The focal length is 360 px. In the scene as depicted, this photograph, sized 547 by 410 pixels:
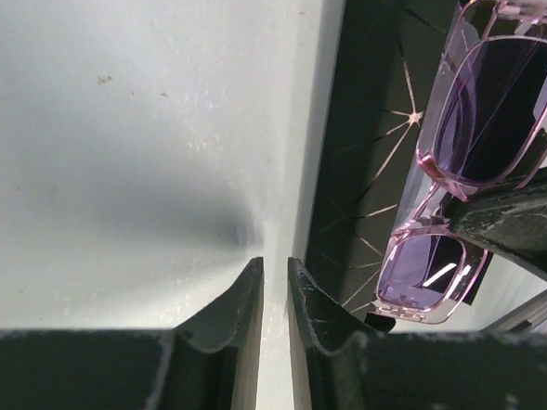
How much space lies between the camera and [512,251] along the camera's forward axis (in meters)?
0.134

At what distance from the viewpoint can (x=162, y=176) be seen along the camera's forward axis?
11.3 centimetres

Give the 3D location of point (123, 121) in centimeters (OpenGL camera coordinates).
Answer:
(-4.1, 2.3, -9.9)

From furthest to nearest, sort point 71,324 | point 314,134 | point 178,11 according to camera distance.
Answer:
point 314,134
point 71,324
point 178,11

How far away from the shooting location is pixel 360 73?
115 millimetres

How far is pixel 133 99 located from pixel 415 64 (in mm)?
82

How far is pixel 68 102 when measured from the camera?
0.090 meters

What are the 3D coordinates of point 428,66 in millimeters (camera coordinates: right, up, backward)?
(46, 41, -108)

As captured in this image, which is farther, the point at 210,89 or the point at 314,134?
the point at 314,134

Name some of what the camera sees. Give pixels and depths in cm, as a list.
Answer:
- case (368,128): 12.1 cm

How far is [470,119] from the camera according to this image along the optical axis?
0.124 m

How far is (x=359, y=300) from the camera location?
15.6 cm

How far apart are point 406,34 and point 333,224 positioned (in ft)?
0.227

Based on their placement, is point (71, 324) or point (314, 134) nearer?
point (71, 324)

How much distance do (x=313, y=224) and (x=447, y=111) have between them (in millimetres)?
65

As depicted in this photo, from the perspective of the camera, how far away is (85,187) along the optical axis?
3.99 inches

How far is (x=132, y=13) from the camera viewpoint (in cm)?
8.9

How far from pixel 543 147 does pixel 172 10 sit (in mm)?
127
